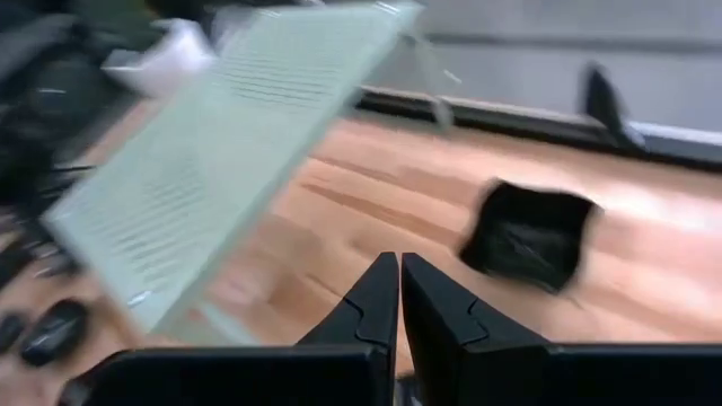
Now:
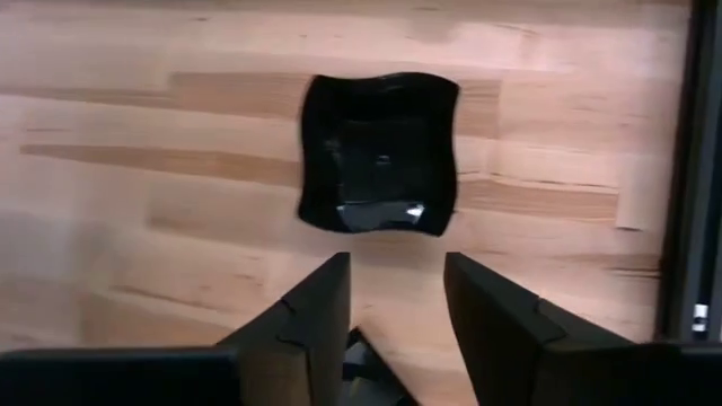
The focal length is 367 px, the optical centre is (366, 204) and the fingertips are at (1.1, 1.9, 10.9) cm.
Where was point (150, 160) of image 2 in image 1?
[369, 209]
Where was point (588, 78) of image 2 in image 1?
out of view
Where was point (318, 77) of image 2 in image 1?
[503, 183]
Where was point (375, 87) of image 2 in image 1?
[535, 201]
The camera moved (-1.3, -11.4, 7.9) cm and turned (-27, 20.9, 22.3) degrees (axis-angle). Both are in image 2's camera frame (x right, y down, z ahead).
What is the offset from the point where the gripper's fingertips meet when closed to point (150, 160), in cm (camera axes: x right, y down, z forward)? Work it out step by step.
Match in image 1: (369, 209)
Lens distortion: small
Corrected for the turn = (369, 209) rotated by (27, -20.9, -22.3) degrees = (186, 48)
Shift in y = 48 − 160 = -112 px
Pixels from centre = 48 − 204 = -156 px
Depth = (focal length × move down − pixels from centre × move ahead) ÷ shift = (367 × (-11.4) − (-156) × 7.9) ÷ (-112) = (-4183.8 − (-1232.4)) ÷ (-112) = -2951.4 ÷ (-112) = 26.4 cm
Right of the camera = (x − centre x) × depth ÷ focal length = (150 − 366) × 26.4 ÷ 367 = -15.5 cm
Down from the camera = (y − centre y) × depth ÷ focal length = (160 − 204) × 26.4 ÷ 367 = -3.2 cm
From the fingertips = (right, down, depth) − fingertips = (-15.5, -3.2, 26.4) − (1.1, 1.9, 10.9) = (-16.6, -5.1, 15.5) cm
Between the fingers? no
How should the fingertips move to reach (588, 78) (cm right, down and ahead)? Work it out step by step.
Match in image 1: out of view, so can't triangulate
Depth by eye ≈ 21.8 cm
Right of the camera ≈ 13.3 cm
Down from the camera ≈ -7.6 cm
From the fingertips = (right, down, depth) − fingertips = (13.3, -7.6, 21.8) − (1.1, 1.9, 10.9) = (12.2, -9.5, 10.9) cm
Between the fingers? no
